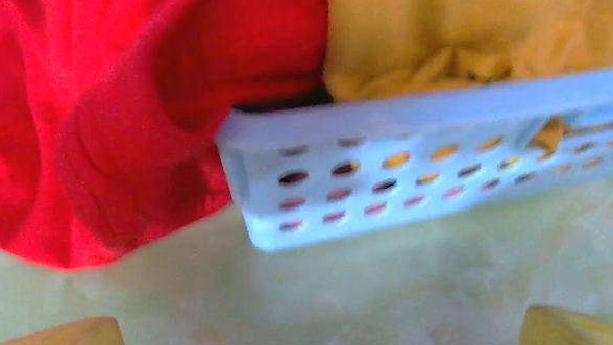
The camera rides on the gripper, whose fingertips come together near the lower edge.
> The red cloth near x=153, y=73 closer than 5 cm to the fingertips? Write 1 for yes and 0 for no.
0
